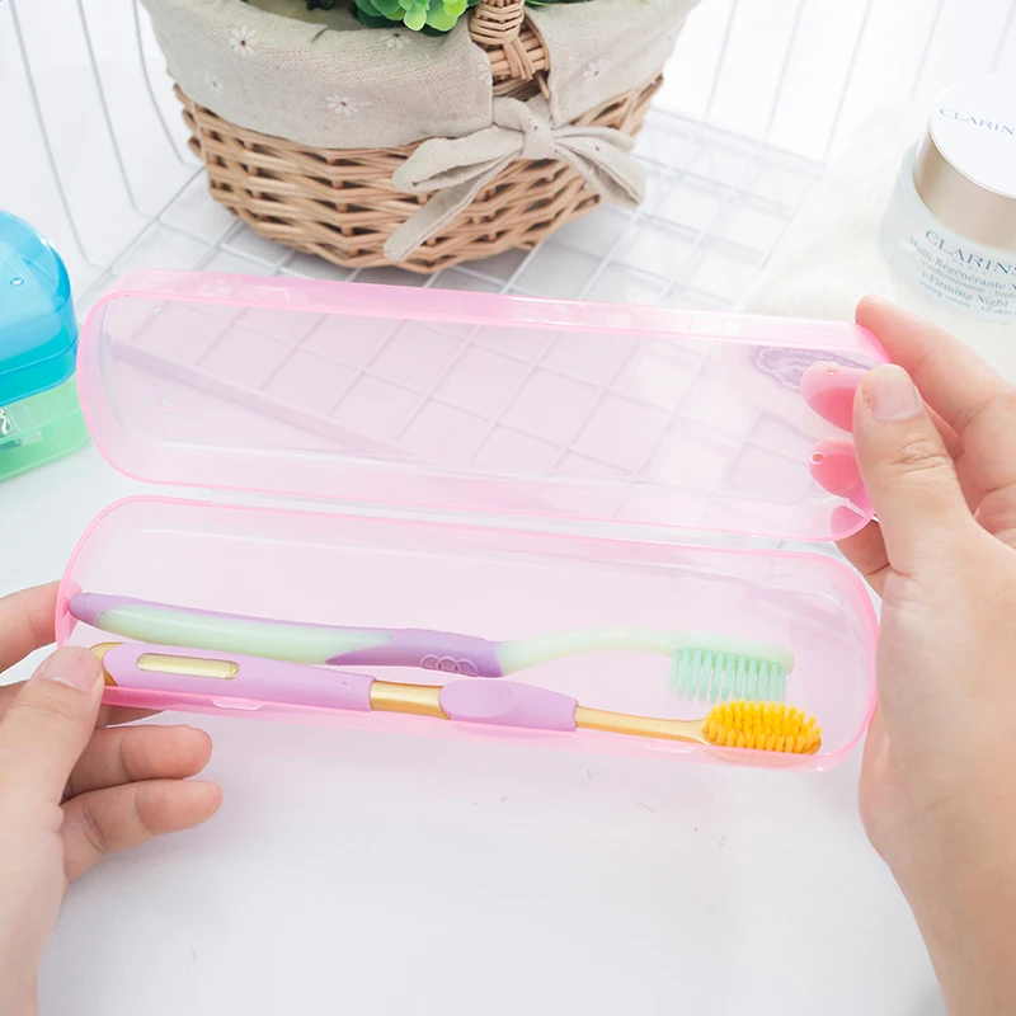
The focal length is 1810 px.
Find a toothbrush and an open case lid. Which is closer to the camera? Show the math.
Toothbrush: at (442, 699), depth: about 44.8 cm
Open case lid: at (466, 404), depth: about 50.5 cm
Compare the depths: 44.8 < 50.5
Closer to the camera: toothbrush
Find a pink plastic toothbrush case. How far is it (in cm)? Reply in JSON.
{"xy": [476, 487], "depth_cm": 50.2}
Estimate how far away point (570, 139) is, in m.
0.498
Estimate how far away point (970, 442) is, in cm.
44.7
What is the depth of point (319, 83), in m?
0.471
